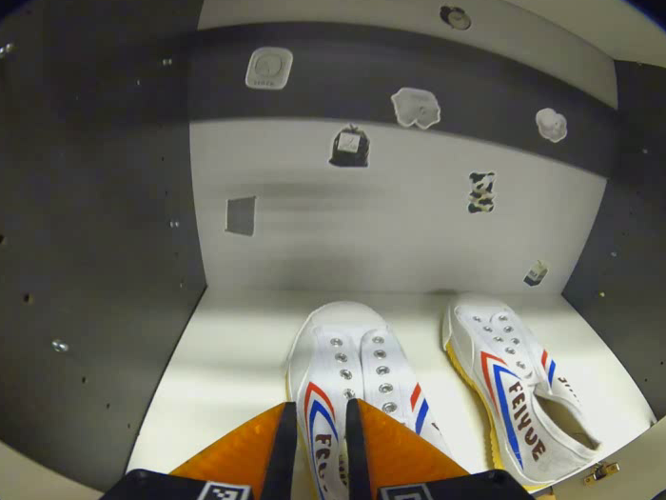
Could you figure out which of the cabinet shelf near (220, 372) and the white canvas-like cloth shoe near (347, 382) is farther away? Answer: the cabinet shelf
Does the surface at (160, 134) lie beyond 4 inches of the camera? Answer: yep
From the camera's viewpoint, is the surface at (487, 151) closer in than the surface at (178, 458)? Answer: nope
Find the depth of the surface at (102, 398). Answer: about 4.9 inches
